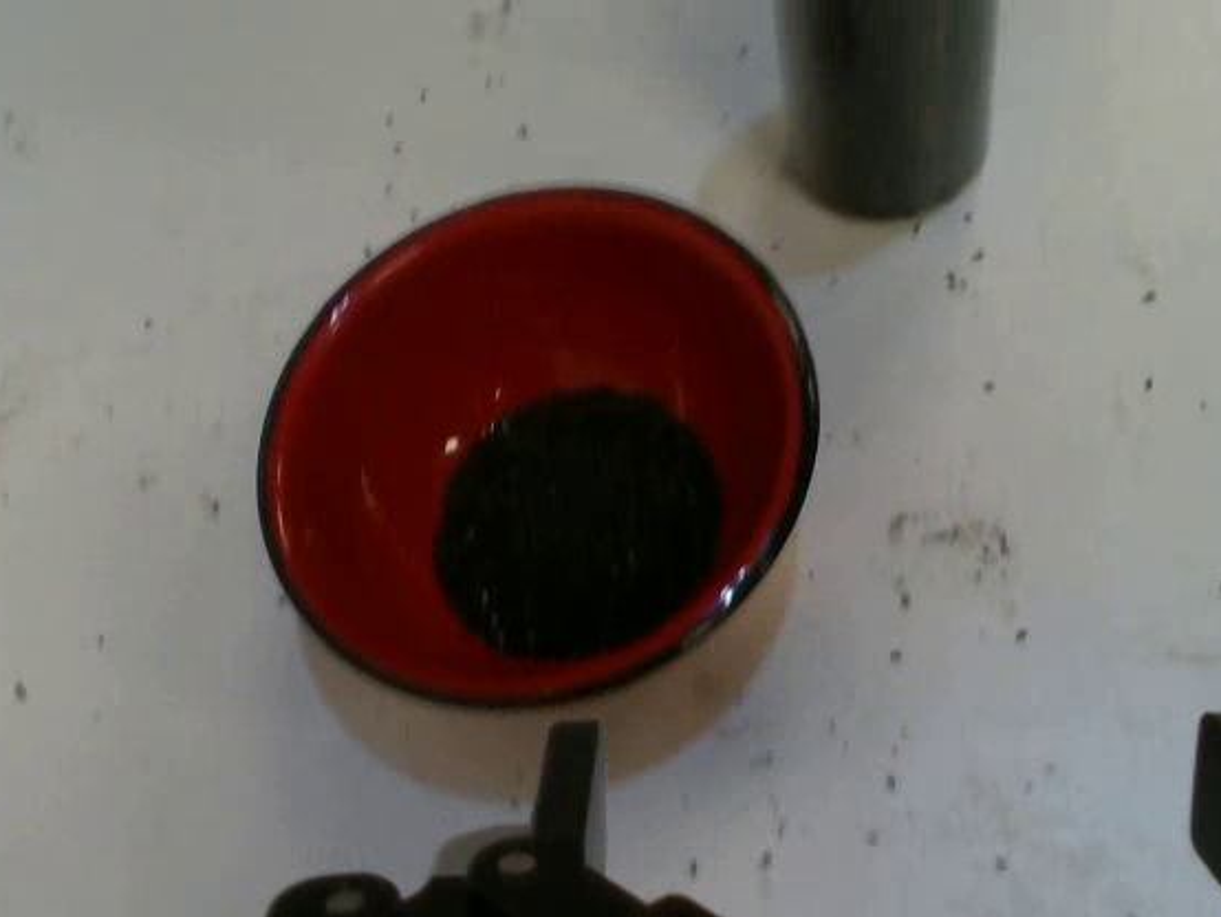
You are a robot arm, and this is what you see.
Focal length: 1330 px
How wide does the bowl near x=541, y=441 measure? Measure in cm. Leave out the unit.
15.7
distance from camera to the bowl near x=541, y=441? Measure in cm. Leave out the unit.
42.3
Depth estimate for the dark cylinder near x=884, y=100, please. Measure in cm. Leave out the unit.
38.7
